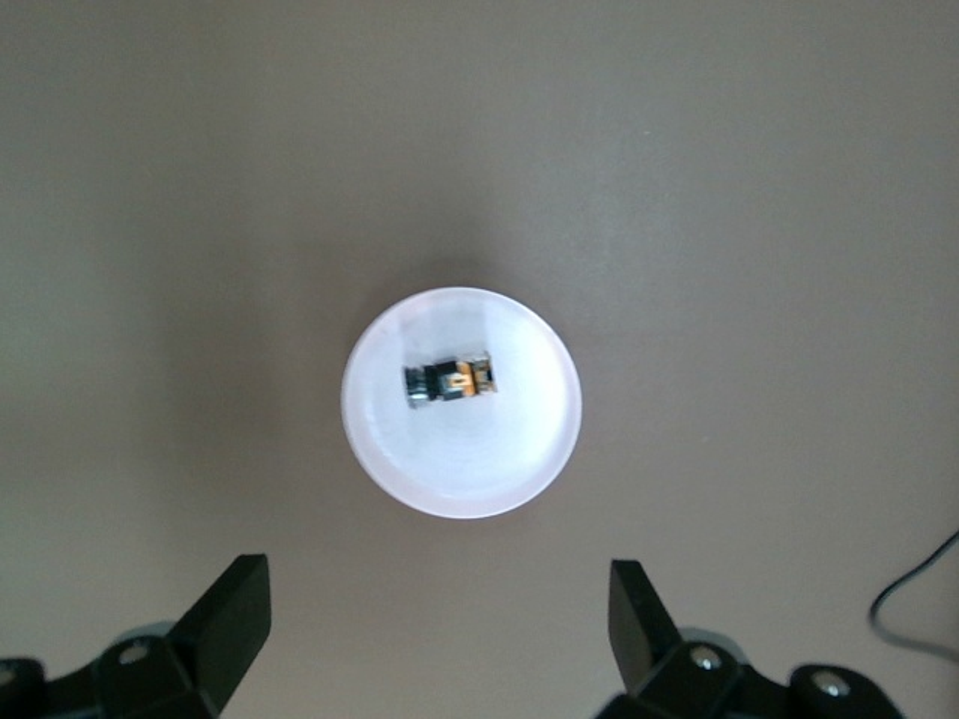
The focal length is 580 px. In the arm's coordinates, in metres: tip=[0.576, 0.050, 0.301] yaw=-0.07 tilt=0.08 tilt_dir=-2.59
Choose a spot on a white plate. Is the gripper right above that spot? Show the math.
White plate: at (468, 457)
Spot straight below the gripper: (489, 382)
Error right in the picture ≈ -0.019 m
Error up in the picture ≈ -0.069 m
Picture right, in the arm's axes = (cos(yaw), sin(yaw)) = (cos(-0.07), sin(-0.07)) = (0.998, -0.070)
Picture up, in the arm's axes = (-sin(yaw), cos(yaw)) = (0.070, 0.998)
Move = error right × picture right + error up × picture up = -0.019 × (0.998, -0.070) + (-0.069) × (0.070, 0.998) = (-0.024, -0.068) m
New position = tip + move = (0.576, 0.050) + (-0.024, -0.068) = (0.552, -0.018) m
Length of the move = √((-0.024)² + (-0.068)²) = 0.072 m
Lined up (within 0.02 m)? 0.072 ≥ 0.02, so no
